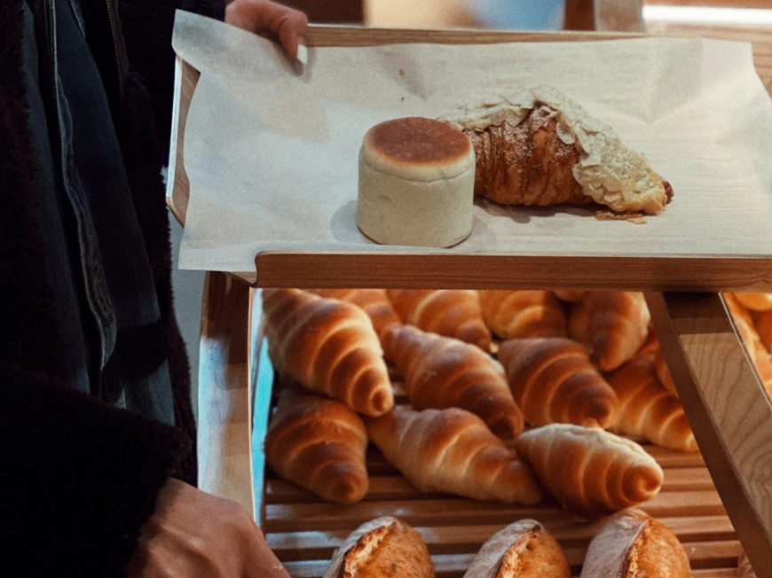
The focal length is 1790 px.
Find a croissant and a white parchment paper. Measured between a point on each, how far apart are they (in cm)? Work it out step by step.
Croissant: at (556, 159), depth ≈ 109.7 cm
White parchment paper: at (623, 84), depth ≈ 119.5 cm
Gap in the image plane ≈ 7.7 cm
Depth gap = 119.5 - 109.7 = 9.8 cm
Straight-line distance = √(gap in the image plane² + depth gap²) = √(7.7² + 9.8²) = 12.5 cm
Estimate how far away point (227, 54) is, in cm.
116.1
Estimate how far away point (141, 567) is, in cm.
83.5
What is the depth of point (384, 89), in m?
1.184
